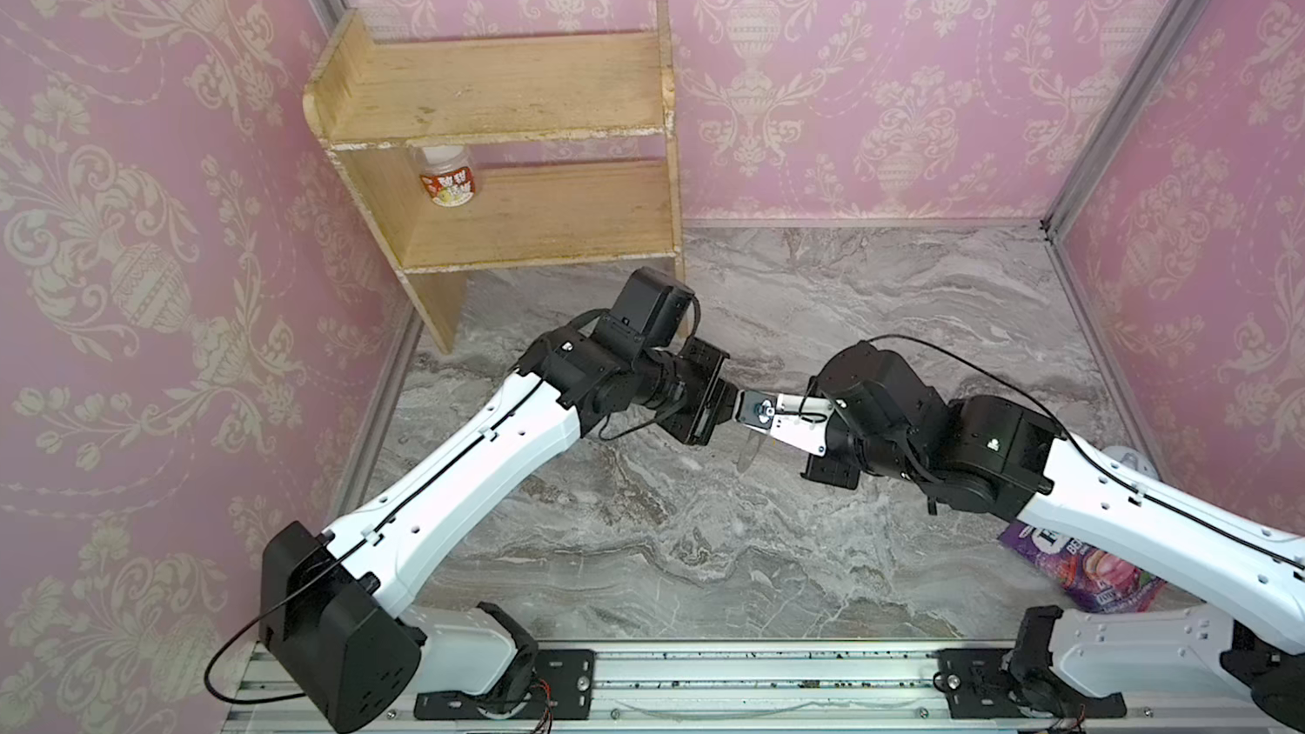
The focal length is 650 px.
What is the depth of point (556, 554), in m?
0.847
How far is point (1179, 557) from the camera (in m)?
0.431
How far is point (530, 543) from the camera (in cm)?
85.5
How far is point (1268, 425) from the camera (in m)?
0.800
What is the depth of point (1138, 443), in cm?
97.4
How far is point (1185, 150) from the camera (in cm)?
94.7
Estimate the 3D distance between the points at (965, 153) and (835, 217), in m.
0.261
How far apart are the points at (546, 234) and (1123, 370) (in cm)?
95.8
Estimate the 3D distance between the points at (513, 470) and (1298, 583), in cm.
52.5
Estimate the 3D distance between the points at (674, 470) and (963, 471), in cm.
52.3
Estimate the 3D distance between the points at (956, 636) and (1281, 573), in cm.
45.0
